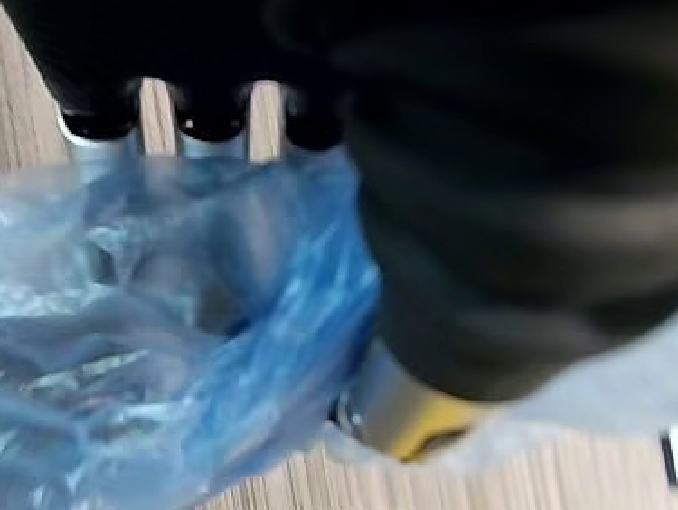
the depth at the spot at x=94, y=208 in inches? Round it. ~5 in
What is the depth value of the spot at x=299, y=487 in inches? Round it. ~30 in
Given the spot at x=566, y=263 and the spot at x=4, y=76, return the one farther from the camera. The spot at x=4, y=76
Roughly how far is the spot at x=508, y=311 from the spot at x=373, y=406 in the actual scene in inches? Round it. ~2 in
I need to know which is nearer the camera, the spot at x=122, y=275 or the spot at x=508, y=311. The spot at x=508, y=311
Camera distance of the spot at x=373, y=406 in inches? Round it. ~4 in
